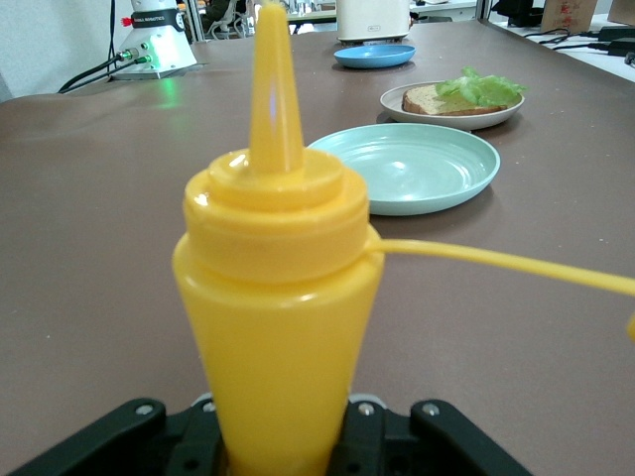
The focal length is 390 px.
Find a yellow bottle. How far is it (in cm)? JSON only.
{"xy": [276, 273], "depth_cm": 6.6}
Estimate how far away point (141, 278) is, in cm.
29.8
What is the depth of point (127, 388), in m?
0.21
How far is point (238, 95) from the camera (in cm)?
76.1
